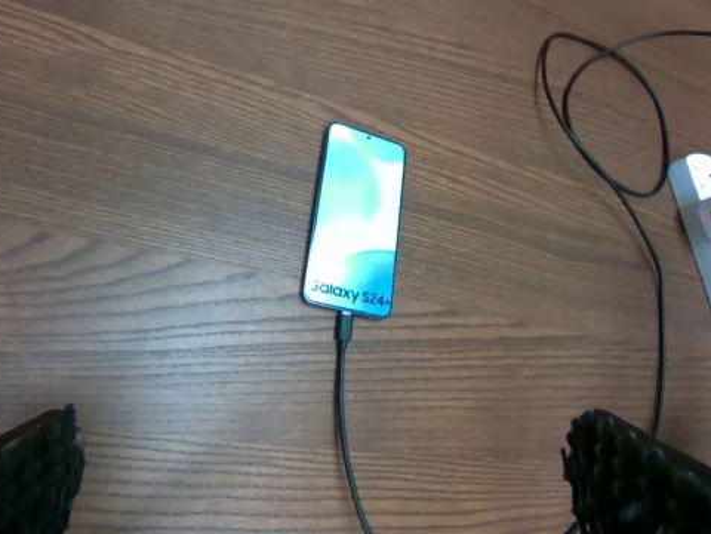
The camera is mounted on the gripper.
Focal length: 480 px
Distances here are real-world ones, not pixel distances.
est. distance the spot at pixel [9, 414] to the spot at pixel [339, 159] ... 0.292m
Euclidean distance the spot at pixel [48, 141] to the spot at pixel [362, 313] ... 0.255m
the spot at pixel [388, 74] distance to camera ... 0.454m
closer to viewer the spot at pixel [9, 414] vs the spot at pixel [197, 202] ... The spot at pixel [9, 414]
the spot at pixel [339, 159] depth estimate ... 0.399m
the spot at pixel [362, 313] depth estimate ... 0.375m
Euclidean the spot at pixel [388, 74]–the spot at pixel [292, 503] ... 0.373m
